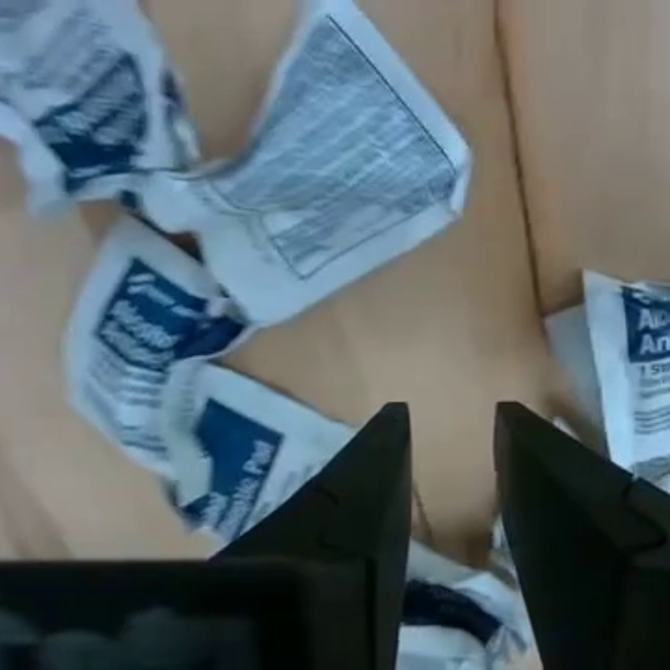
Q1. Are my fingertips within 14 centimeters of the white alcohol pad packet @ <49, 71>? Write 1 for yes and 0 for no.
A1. 1

